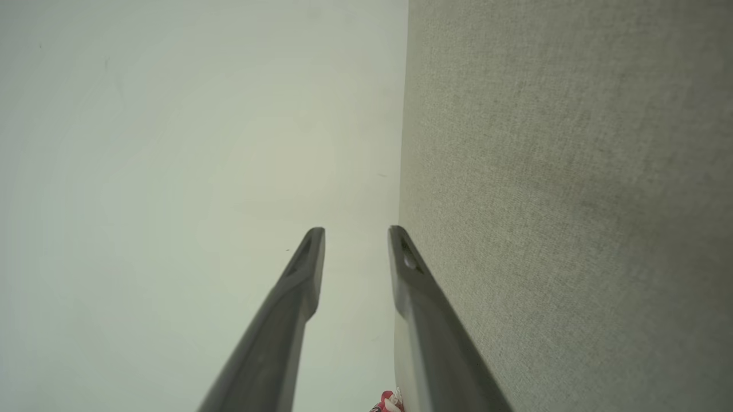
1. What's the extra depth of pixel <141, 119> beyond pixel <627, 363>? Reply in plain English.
Close to 43.7 centimetres.
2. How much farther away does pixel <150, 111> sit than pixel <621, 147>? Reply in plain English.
Close to 43.9 centimetres.
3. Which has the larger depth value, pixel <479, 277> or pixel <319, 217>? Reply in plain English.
That would be pixel <319, 217>.
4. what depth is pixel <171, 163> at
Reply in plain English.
The depth is 59.6 centimetres.
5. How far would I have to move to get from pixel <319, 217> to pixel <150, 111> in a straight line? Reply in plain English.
Best guess: 40.8 centimetres.
